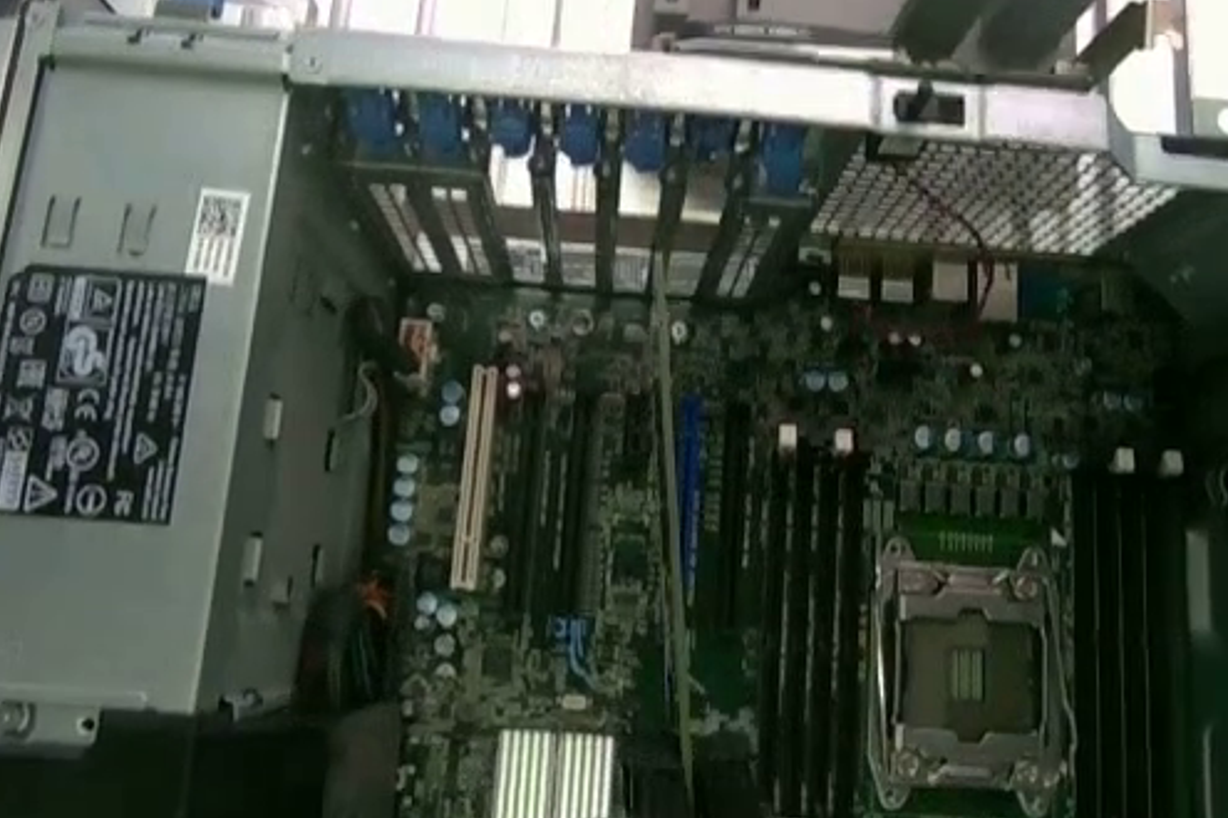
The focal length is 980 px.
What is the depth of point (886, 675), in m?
0.376
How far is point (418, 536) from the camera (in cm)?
38.0
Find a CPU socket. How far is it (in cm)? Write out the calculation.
Pixel: (968, 677)
Opposite edges: (965, 787), (972, 566)
Size in pixels = √((972 - 965)² + (787 - 566)²) = 221 px
Physical size ≈ 8.3 cm
Distance from the camera = focal length × physical size / size in pixels = 980 × 8.3 / 221 = 36.8 cm
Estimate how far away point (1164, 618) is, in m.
0.387
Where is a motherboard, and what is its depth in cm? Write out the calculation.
Pixel: (896, 578)
Opposite edges: (395, 616), (1117, 589)
Size in pixels = √((1117 - 395)² + (616 - 589)²) = 723 px
Physical size ≈ 28.4 cm
Distance from the camera = focal length × physical size / size in pixels = 980 × 28.4 / 723 = 38.5 cm
